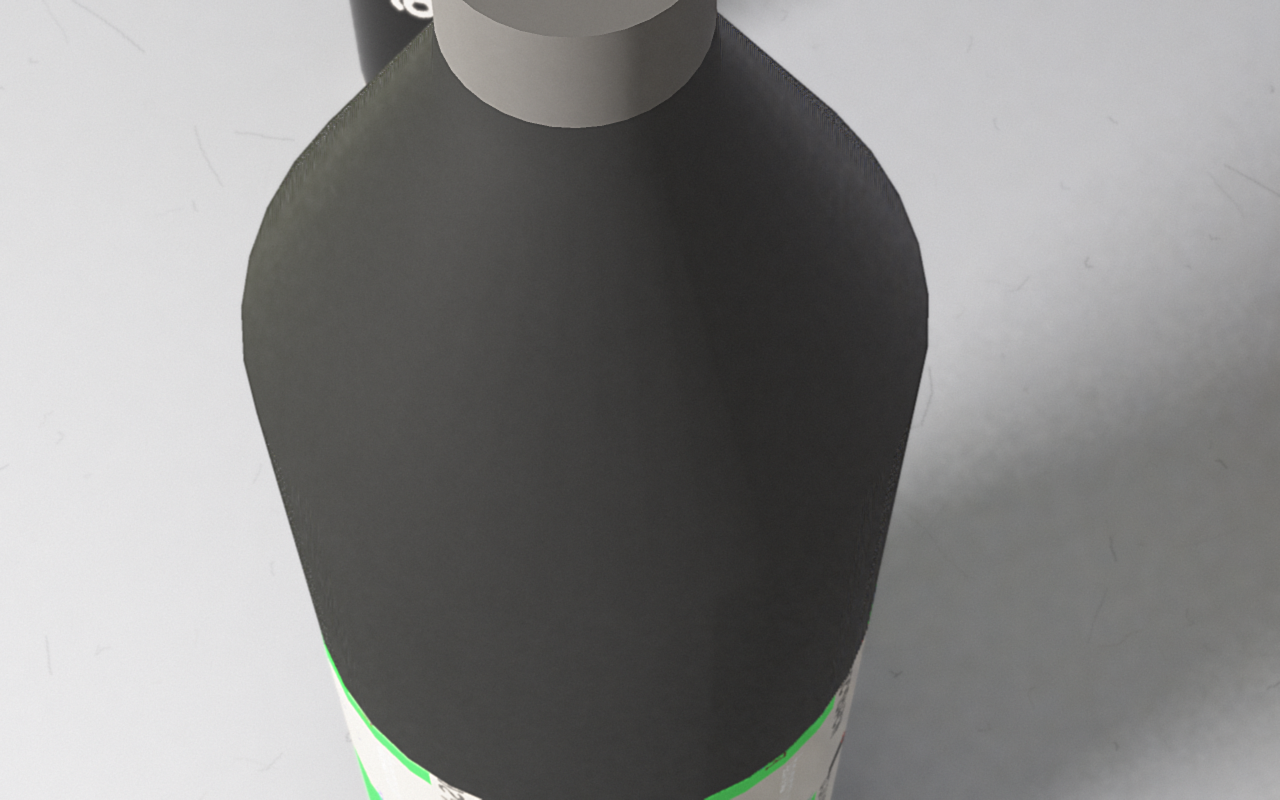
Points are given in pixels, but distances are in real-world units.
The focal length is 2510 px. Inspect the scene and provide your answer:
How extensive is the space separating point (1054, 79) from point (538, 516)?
356 millimetres

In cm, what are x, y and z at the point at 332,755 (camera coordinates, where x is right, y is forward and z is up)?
(-6.6, 53.7, -7.6)

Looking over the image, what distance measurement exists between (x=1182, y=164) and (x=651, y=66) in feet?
1.236

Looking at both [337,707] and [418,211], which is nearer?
[418,211]

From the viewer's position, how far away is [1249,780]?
0.535 metres

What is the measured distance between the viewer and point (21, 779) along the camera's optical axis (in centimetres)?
53.4

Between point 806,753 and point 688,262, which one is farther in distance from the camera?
point 806,753

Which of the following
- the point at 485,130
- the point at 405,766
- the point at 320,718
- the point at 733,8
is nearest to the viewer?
the point at 485,130

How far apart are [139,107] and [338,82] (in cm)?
4.9

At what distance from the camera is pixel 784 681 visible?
0.345 meters

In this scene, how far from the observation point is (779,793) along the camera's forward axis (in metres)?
0.392

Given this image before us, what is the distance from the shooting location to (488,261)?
0.900 ft

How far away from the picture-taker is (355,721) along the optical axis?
0.391 meters

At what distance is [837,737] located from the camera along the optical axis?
0.409m

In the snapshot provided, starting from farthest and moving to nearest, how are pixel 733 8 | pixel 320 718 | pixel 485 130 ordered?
1. pixel 733 8
2. pixel 320 718
3. pixel 485 130

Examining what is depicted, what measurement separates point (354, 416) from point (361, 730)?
0.107 metres

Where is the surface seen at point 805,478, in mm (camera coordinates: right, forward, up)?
(20, 300, -9)

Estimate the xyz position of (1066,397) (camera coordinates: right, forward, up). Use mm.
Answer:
(98, 577, 1)

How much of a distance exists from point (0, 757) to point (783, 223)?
310 millimetres

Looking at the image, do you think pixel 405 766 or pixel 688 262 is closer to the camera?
pixel 688 262

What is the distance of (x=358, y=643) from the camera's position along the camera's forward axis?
343mm

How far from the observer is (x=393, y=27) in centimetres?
55.8

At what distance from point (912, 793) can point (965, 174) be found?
0.156 m
